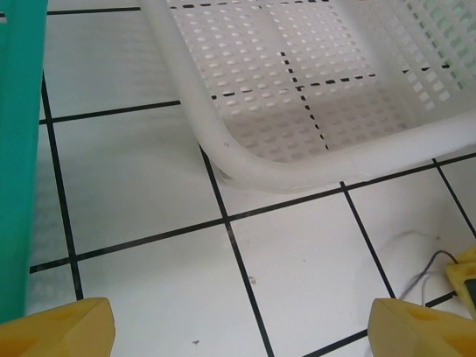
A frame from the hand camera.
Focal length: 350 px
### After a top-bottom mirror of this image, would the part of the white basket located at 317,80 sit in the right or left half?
Right

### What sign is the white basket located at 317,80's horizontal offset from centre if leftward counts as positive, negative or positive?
Negative

